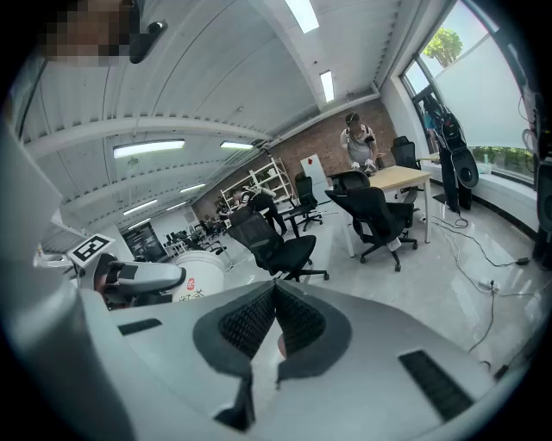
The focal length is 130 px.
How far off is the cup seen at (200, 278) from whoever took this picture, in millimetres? ~140 mm.
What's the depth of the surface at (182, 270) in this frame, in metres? ~0.133 m.
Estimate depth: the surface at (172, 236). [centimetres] ~470.1 cm.
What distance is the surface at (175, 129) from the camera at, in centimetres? ~170.5 cm.
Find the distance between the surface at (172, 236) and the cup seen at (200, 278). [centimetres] ~633.0 cm.
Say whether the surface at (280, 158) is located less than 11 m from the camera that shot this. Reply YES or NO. YES.
